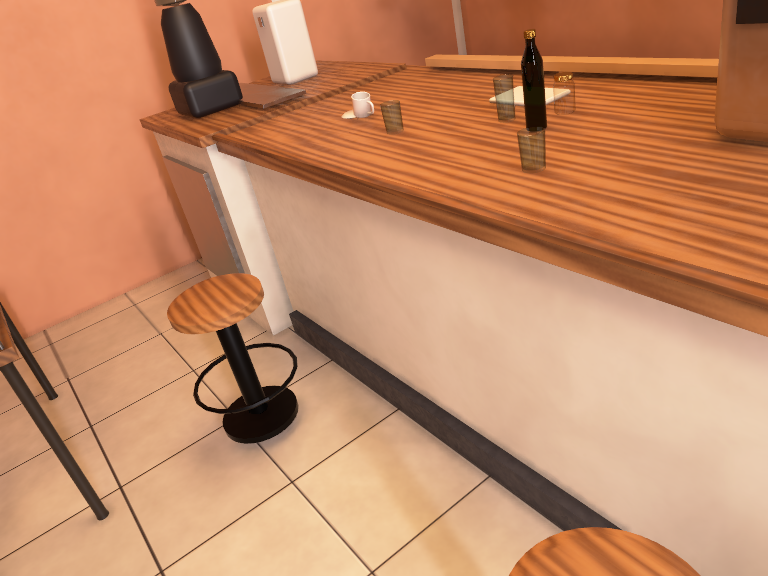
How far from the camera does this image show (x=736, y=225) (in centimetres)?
123.6

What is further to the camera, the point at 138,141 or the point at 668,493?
the point at 138,141

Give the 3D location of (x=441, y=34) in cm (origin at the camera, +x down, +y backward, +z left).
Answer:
(-217.0, -517.2, -49.2)

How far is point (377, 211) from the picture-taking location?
6.948 feet

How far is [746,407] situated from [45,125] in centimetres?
387.7

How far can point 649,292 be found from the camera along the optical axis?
1.20 m

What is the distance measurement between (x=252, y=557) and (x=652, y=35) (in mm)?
3916

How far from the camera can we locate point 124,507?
246.2 centimetres

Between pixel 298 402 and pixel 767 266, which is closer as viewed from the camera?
pixel 767 266

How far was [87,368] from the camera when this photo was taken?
3.46 m

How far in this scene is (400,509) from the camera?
7.149 ft

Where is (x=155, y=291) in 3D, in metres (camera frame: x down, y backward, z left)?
(0.024, -4.157, 1.572)

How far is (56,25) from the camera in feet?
11.57

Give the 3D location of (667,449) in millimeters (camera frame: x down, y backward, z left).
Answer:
(401, -1500, -704)

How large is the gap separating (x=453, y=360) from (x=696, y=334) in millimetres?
992

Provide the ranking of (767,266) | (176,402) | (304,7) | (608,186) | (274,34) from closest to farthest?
(767,266) → (608,186) → (176,402) → (274,34) → (304,7)

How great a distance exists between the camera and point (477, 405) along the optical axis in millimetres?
2172

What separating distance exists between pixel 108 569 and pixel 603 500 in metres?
1.76

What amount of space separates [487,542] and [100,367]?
2462mm

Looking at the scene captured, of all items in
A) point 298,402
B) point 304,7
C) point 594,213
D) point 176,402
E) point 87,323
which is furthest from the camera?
point 304,7

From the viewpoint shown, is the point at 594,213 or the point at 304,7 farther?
the point at 304,7

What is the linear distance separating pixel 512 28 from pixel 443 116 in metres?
3.00

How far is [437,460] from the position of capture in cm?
234.3
